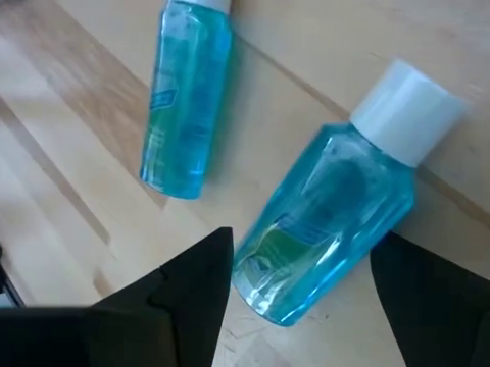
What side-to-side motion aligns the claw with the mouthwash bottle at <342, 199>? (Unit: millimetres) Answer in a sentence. The off-center distance of the mouthwash bottle at <342, 199> from the gripper centerline is 9 millimeters to the right.
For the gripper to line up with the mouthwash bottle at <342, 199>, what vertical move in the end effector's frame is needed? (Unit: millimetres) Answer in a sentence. The vertical component of the mouthwash bottle at <342, 199>'s offset from the gripper axis, in the wrist image, is 21 millimeters up.
